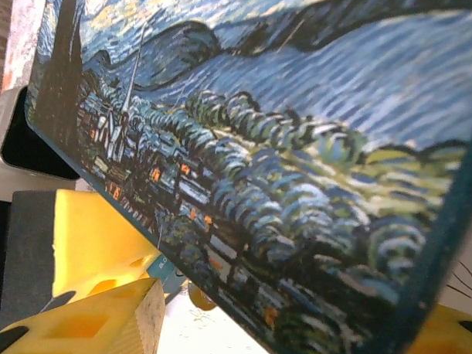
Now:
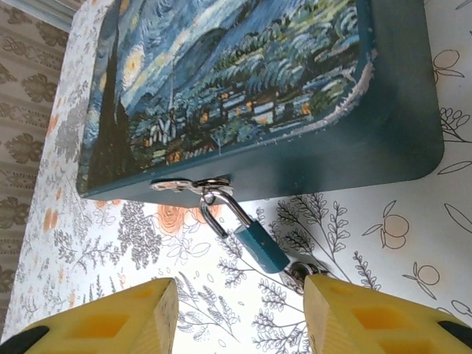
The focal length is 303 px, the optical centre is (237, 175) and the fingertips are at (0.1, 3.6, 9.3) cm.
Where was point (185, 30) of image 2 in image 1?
out of view
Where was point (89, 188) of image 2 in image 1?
[34, 122]
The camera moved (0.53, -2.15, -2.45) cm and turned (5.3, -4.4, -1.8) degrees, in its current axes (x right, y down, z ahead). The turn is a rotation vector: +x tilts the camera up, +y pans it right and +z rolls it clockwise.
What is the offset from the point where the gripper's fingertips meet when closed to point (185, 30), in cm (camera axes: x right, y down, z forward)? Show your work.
Same point in image 1: out of view, so can't triangulate
Depth: about 11.5 cm
Right of the camera = (x - centre x) * depth / focal length = (185 - 237) * 11.5 / 303 = -2.0 cm
Down from the camera = (y - centre y) * depth / focal length = (30 - 175) * 11.5 / 303 = -5.5 cm
Offset = (right, down, depth) - fingertips = (-2.0, -5.5, 11.5) - (0.1, 3.6, 9.3) = (-2.1, -9.1, 2.2) cm
Between the fingers? no
